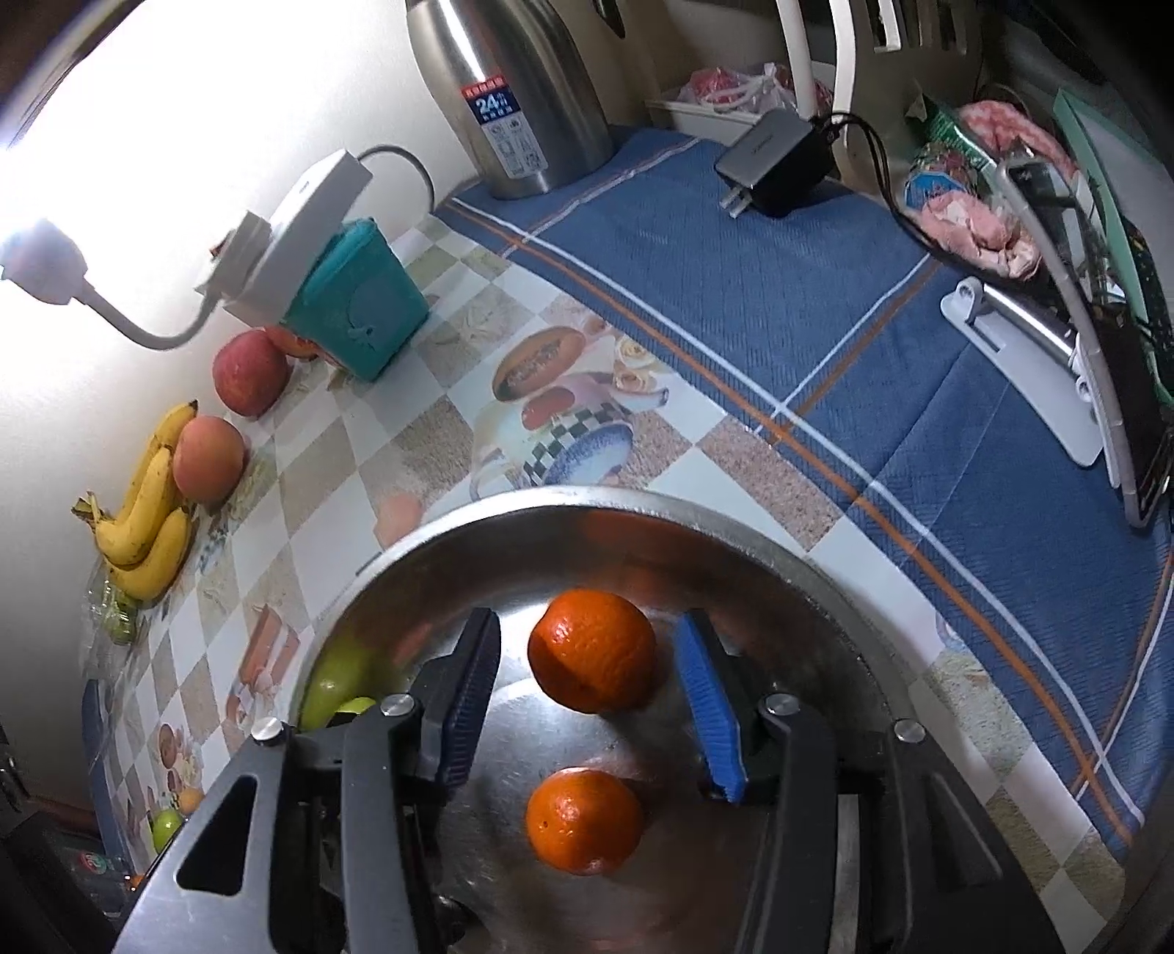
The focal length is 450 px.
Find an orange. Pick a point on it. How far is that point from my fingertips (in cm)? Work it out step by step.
Where the fingertips would meet: pixel (588, 629), depth ≈ 12.9 cm
Orange: pixel (593, 647), depth ≈ 12.1 cm
Forward = object depth - fingertip depth = 12.1 - 12.9 = -0.8 cm
Right of the fingertips ≈ 0.1 cm
Down from the fingertips ≈ 0.3 cm
Total distance = √(forward² + right² + down²) = √((-0.8)² + 0.1² + 0.3²) = 0.9 cm
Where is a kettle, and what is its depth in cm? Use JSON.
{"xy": [556, 127], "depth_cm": 26.4}
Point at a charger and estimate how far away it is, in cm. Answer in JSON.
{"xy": [780, 157], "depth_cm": 18.0}
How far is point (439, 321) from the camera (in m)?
0.268
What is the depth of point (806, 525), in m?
0.147
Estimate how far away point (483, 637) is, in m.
0.103
